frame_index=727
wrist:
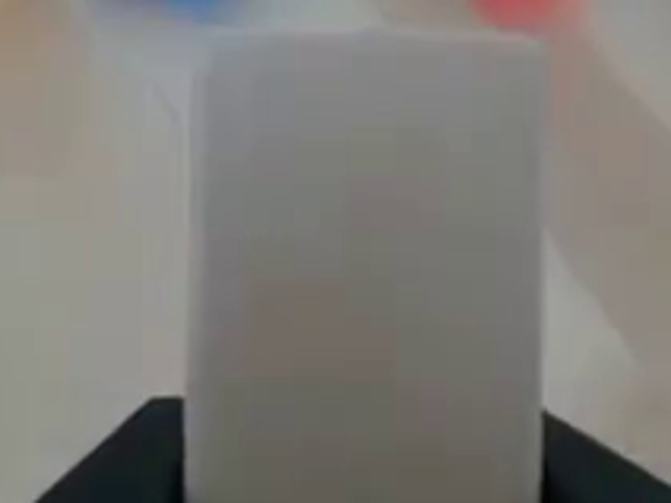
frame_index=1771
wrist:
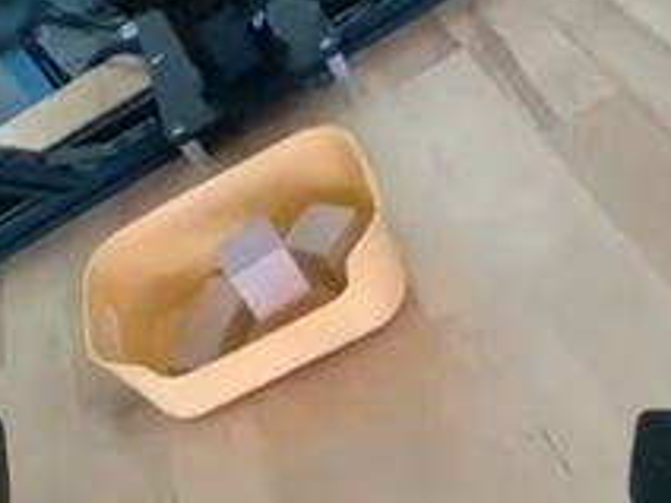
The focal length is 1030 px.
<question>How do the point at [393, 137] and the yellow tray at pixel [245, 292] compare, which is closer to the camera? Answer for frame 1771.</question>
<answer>the yellow tray at pixel [245, 292]</answer>
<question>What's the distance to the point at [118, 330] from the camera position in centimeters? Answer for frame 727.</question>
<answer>29.2 cm</answer>
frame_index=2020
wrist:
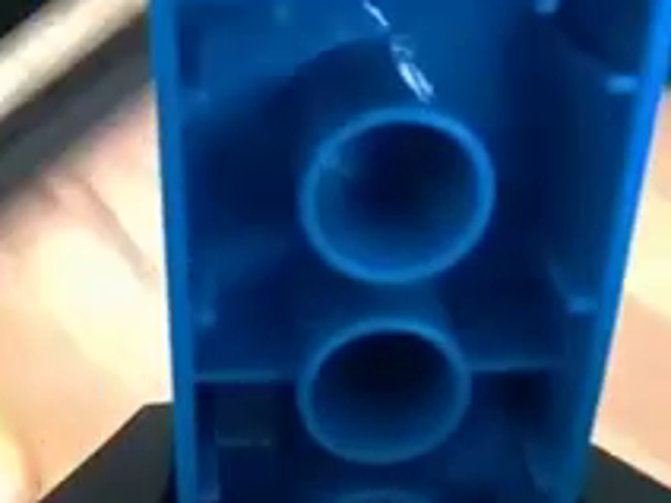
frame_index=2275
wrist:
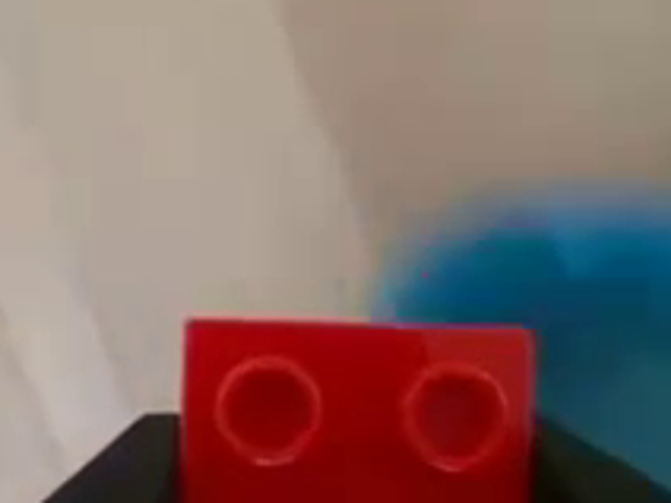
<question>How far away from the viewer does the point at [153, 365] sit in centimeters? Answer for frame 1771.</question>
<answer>51.6 cm</answer>
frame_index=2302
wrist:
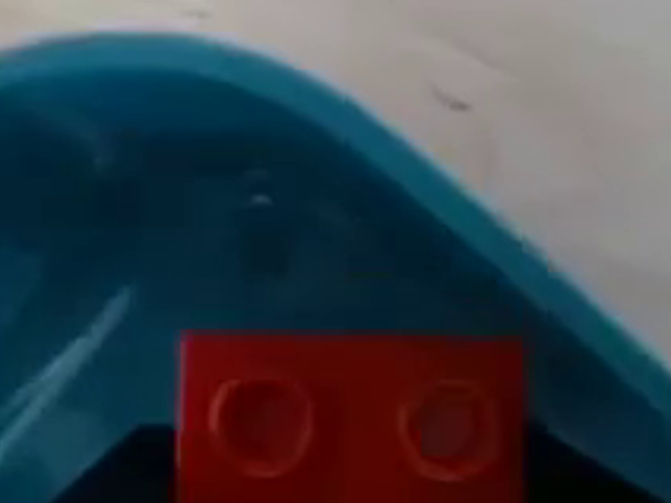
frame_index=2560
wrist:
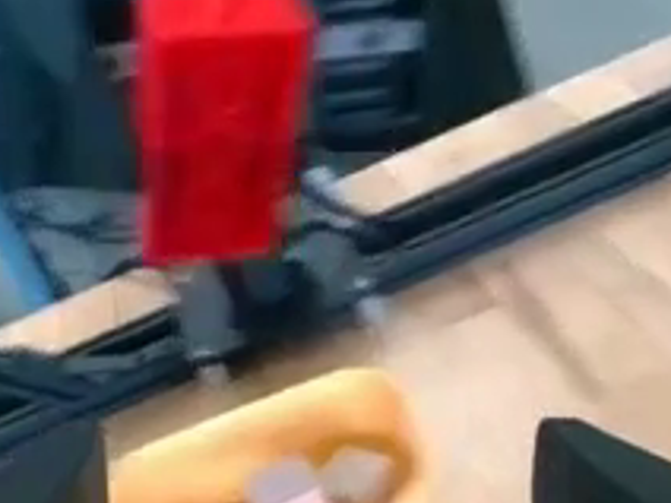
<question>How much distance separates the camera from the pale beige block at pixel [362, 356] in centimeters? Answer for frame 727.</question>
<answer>8.3 cm</answer>
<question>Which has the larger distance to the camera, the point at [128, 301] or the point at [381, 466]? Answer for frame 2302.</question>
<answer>the point at [128, 301]</answer>
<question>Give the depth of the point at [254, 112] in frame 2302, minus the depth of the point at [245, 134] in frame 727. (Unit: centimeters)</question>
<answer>3.0 cm</answer>
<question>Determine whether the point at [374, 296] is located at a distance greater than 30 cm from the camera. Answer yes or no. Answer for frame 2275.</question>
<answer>no</answer>
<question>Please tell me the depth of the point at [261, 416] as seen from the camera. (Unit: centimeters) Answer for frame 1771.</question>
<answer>48.0 cm</answer>
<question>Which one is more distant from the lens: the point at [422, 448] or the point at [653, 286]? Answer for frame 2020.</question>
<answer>the point at [653, 286]</answer>
